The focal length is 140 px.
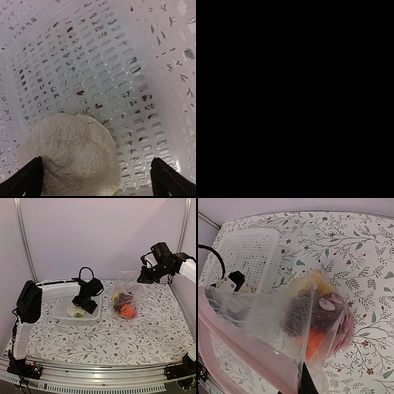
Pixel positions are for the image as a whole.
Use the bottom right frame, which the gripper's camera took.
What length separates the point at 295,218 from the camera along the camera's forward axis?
0.457 m

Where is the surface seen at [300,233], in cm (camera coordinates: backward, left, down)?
(-43.3, -1.4, -20.8)

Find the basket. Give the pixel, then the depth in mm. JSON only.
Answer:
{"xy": [250, 251], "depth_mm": 501}

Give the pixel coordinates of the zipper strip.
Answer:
[225, 337]

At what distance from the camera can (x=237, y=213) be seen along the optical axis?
1.814 feet

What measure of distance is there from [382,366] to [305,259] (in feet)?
1.191

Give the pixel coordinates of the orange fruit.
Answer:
[313,343]

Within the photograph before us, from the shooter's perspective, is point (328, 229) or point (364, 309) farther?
point (328, 229)

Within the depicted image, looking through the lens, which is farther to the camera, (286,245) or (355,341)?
(286,245)

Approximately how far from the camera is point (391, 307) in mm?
289

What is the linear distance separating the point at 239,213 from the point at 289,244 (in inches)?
14.29

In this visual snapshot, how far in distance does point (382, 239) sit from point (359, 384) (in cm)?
39.9

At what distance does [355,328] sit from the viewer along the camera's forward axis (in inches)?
12.39

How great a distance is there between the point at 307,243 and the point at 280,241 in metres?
0.106

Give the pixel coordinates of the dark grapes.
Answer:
(295, 312)

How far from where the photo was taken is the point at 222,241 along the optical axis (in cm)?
46.0

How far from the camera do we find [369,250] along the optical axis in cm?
33.5

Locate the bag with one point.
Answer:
[258,320]

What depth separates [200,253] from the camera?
25.38 inches

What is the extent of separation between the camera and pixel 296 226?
445mm

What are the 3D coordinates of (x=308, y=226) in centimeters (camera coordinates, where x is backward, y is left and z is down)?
(-42.7, -4.3, -23.4)

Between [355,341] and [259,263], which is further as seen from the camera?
[259,263]
